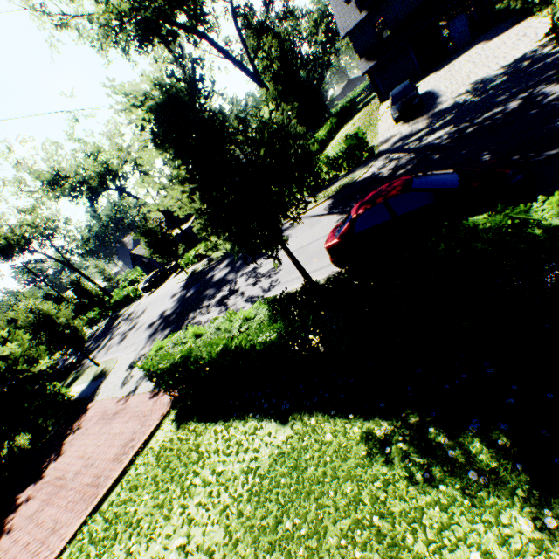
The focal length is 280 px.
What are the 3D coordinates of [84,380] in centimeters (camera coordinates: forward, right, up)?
(1945, -1359, -702)

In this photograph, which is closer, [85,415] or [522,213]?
[522,213]

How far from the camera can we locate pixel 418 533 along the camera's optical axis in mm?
2986

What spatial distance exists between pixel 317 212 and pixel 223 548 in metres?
14.8

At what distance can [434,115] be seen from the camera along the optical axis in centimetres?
1644

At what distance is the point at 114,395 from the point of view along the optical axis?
13477 mm

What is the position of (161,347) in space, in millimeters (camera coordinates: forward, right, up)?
(8922, -3778, -2161)

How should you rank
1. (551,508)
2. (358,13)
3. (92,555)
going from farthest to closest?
(358,13), (92,555), (551,508)

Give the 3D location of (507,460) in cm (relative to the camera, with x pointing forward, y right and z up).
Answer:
(304, 248, -197)

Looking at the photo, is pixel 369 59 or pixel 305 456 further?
pixel 369 59

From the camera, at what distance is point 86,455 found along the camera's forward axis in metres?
9.66

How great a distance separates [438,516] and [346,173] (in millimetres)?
18826

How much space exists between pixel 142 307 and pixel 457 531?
99.9 ft

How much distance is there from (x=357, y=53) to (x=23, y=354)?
35.2 meters

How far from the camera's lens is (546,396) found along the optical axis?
333 centimetres

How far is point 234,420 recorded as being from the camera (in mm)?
6406

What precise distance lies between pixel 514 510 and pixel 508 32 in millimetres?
26970

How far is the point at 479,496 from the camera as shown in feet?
9.50

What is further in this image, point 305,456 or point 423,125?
point 423,125

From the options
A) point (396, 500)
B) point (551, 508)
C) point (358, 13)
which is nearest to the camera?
point (551, 508)

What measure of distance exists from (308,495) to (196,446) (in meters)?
3.38

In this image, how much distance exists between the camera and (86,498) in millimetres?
7395

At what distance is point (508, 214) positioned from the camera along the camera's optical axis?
3707 mm
